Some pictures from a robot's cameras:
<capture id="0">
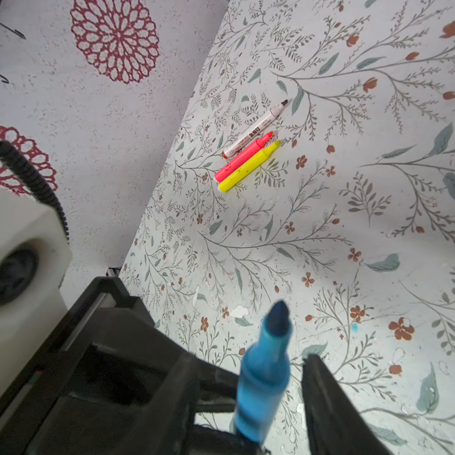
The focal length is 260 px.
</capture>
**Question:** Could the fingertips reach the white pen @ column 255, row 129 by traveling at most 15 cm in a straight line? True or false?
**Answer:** False

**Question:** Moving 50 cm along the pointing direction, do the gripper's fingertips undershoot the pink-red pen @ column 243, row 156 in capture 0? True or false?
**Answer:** False

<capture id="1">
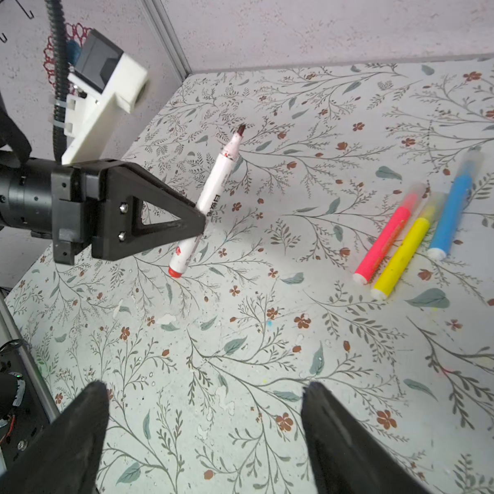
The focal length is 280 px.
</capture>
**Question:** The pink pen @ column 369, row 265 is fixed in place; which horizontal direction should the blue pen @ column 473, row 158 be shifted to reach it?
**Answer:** Left

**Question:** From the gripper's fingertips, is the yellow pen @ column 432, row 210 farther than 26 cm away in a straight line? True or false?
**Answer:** True

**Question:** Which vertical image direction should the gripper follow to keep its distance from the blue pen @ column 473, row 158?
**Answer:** Down

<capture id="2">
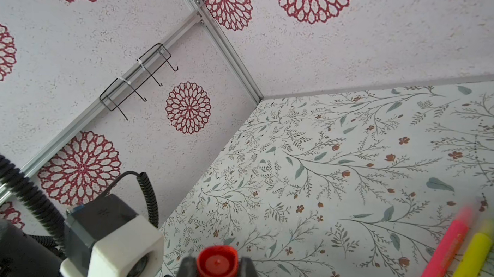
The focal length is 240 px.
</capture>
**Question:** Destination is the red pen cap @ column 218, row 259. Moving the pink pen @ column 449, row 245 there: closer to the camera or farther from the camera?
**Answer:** Closer

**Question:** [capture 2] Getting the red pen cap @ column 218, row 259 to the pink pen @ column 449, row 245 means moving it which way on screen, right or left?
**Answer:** Right

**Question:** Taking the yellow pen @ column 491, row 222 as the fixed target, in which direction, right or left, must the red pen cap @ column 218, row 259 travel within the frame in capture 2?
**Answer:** Right

